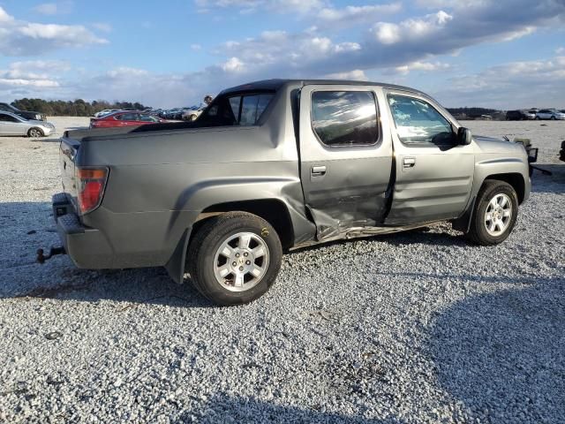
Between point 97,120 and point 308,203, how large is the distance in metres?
19.8

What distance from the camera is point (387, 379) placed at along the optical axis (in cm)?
299

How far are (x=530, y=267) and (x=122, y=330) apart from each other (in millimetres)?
4088

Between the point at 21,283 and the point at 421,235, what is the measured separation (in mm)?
4626

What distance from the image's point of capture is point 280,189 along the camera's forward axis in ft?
13.4

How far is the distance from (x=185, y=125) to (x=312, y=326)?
3081 mm

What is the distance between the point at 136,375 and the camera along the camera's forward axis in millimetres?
3045

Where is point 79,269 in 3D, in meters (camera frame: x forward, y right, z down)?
(4.86, -2.11, 0.60)

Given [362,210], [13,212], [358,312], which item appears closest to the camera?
[358,312]

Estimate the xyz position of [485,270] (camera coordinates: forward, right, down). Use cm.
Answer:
(484, 211, 61)

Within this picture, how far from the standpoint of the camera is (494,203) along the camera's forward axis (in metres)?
5.59

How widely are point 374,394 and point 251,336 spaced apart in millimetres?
1080

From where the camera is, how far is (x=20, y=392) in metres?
2.86

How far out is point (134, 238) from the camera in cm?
371

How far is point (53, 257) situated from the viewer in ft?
17.2

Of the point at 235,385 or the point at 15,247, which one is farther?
the point at 15,247

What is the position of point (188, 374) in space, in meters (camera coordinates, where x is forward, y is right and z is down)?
(3.06, -0.62, 1.06)

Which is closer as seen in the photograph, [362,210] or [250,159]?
[250,159]

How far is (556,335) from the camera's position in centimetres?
351

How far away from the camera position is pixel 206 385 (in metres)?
2.93

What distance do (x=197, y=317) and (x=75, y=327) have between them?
95 centimetres

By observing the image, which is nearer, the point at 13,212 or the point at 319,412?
the point at 319,412

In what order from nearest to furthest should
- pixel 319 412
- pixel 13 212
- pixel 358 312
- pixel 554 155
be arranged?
1. pixel 319 412
2. pixel 358 312
3. pixel 13 212
4. pixel 554 155
